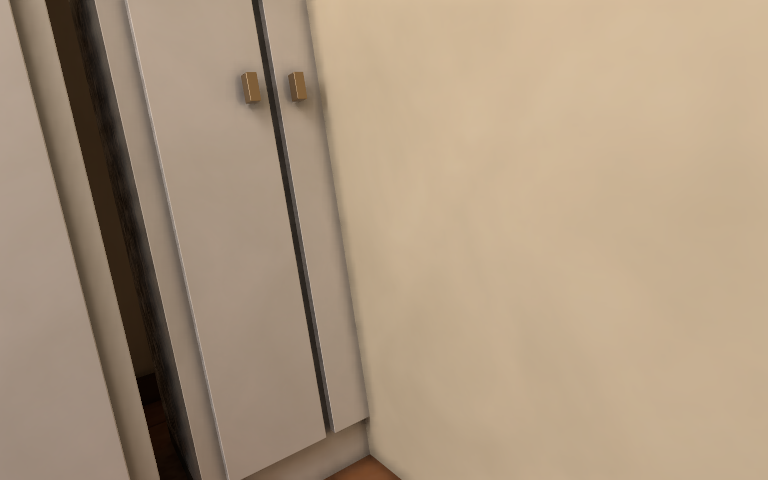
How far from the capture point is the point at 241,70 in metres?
1.007

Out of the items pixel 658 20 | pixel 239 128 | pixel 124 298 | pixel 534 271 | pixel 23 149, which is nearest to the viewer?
pixel 658 20

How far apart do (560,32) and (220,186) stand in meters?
0.721

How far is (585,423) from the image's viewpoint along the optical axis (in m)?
0.679

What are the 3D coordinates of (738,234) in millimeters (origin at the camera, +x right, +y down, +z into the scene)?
(362, -6, 475)

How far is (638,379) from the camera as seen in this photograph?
59.7cm

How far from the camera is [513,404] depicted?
793 millimetres

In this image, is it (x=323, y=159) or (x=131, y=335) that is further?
(x=131, y=335)

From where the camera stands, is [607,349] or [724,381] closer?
[724,381]

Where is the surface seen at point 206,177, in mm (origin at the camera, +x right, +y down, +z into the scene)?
(-375, -132, 979)

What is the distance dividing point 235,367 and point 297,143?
0.531 m

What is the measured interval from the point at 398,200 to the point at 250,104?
39.8 cm

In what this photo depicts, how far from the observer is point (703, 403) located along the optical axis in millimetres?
537

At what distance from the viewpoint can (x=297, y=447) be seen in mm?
1138

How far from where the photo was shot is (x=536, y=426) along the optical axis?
76.0 cm

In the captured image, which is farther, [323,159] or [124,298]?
[124,298]

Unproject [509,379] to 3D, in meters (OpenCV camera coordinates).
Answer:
(0.213, 0.237, 0.789)

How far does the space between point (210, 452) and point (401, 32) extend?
3.207 feet

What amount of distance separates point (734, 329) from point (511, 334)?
0.320 meters

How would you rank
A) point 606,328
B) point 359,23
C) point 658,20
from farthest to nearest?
point 359,23, point 606,328, point 658,20

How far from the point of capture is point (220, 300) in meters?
1.011

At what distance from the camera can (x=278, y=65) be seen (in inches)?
41.46

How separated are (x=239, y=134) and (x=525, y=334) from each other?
716mm
